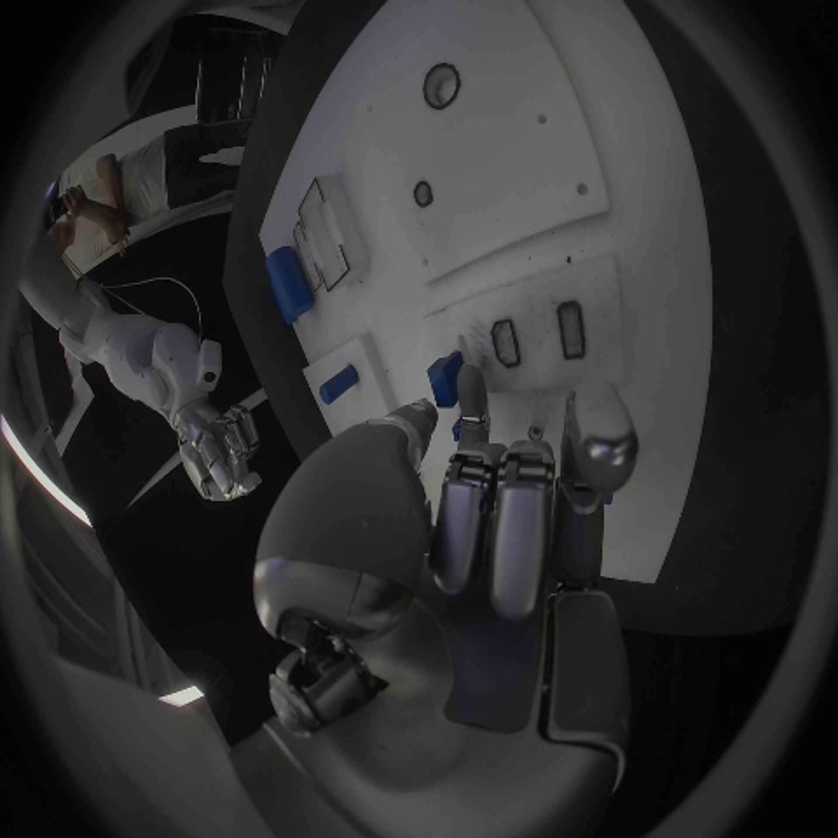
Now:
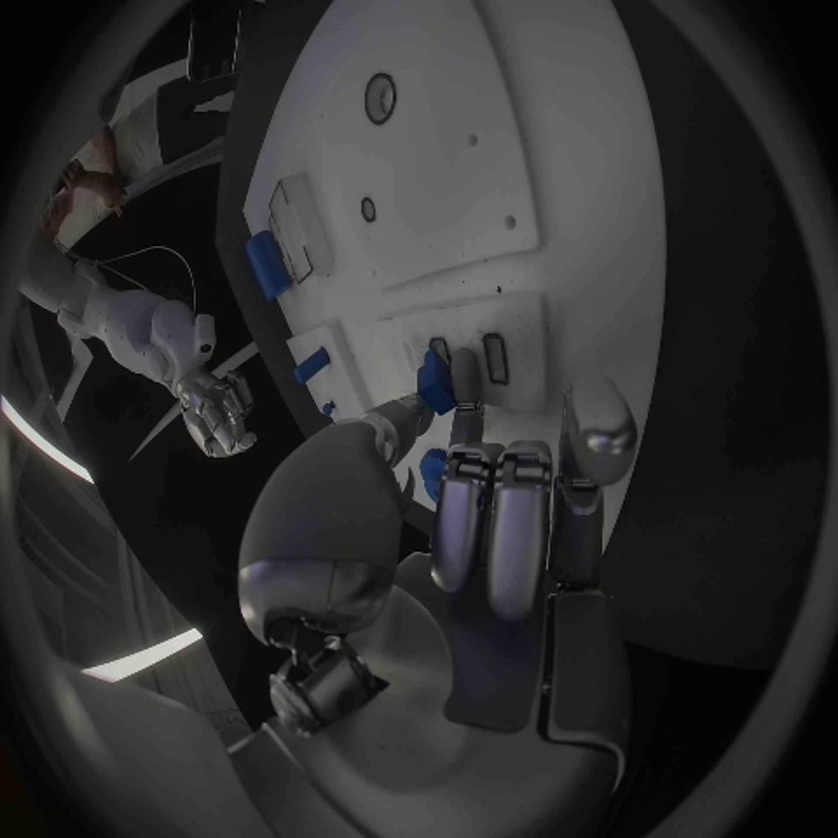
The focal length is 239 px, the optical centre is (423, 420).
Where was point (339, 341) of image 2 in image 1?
[371, 354]
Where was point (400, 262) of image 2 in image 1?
[460, 243]
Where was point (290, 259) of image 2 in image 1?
[318, 268]
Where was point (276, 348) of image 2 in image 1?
[288, 386]
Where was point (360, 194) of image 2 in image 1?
[414, 180]
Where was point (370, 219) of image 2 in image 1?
[425, 203]
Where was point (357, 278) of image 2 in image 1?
[398, 277]
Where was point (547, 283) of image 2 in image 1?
[615, 248]
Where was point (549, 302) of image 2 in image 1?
[620, 265]
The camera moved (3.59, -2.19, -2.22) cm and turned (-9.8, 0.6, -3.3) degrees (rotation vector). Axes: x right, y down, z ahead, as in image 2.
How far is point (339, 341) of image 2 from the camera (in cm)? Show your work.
Same point in image 1: (371, 354)
Lens distortion: too large to triangulate
Depth ≈ 21.2 cm
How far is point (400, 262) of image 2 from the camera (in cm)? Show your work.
Same point in image 1: (460, 243)
Lens distortion: too large to triangulate
Depth ≈ 12.0 cm
